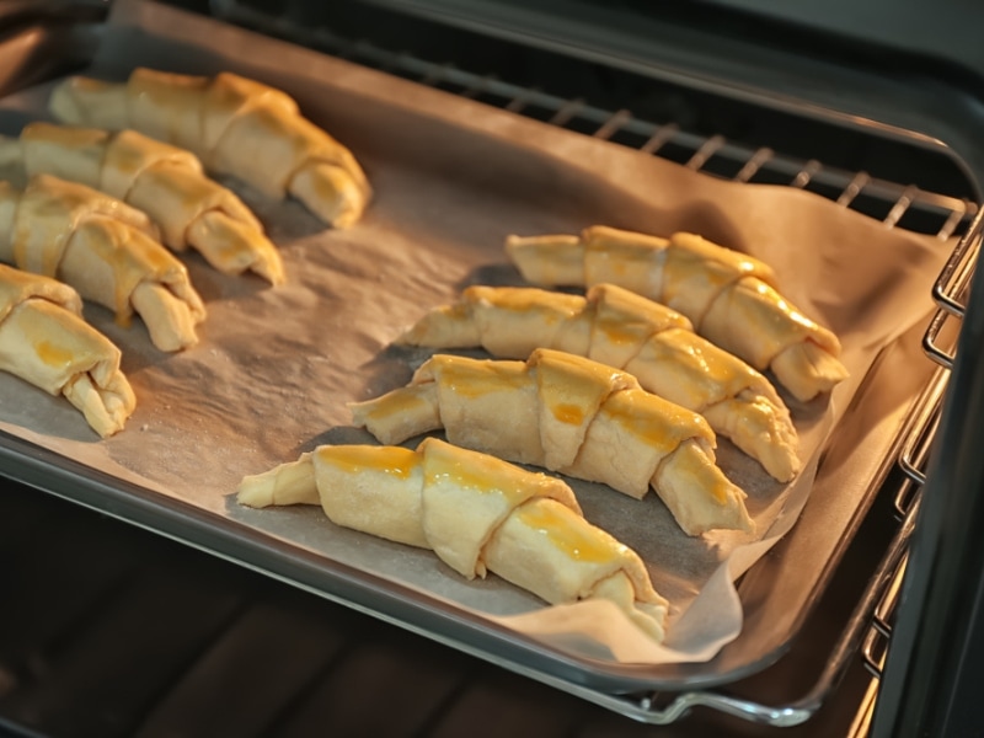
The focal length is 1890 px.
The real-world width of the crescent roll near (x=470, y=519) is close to 4 centimetres.
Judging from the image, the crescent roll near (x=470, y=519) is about 14 centimetres long.
